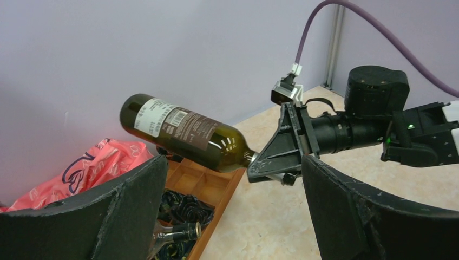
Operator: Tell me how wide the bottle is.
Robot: About 0.069 m
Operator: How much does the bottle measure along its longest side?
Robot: About 0.224 m
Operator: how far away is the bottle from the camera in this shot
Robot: About 0.343 m
